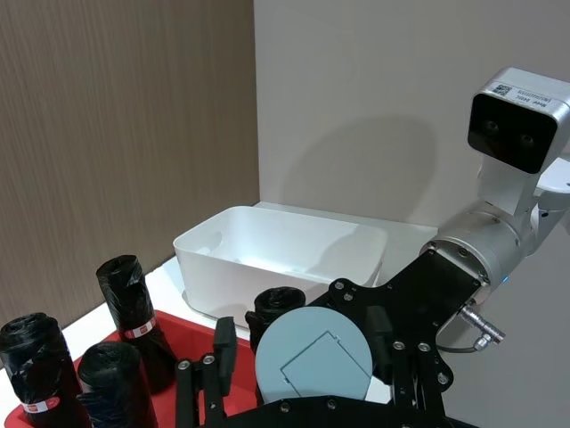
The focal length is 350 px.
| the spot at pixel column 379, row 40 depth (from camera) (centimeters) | 77 |
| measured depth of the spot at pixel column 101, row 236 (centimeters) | 56 |
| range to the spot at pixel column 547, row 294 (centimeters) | 81 |
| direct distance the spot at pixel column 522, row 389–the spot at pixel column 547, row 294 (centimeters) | 29 |
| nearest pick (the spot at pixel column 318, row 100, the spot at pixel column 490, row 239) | spot at pixel column 490, row 239 |
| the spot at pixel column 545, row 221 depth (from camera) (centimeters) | 29 |
